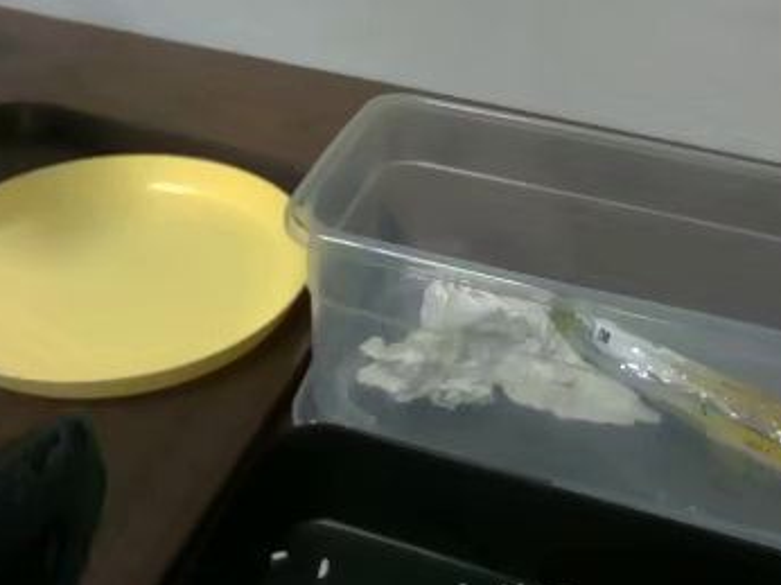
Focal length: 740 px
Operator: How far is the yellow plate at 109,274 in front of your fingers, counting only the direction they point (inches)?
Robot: ~9.7 in
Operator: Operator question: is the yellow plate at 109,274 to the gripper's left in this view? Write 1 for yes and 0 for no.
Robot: 1
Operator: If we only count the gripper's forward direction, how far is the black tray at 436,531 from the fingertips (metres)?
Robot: ~0.114 m
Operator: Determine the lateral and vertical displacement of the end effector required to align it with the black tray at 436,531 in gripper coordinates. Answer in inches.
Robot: left: 0.2 in and down: 5.5 in
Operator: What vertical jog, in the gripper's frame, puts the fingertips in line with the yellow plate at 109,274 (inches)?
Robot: down: 4.4 in
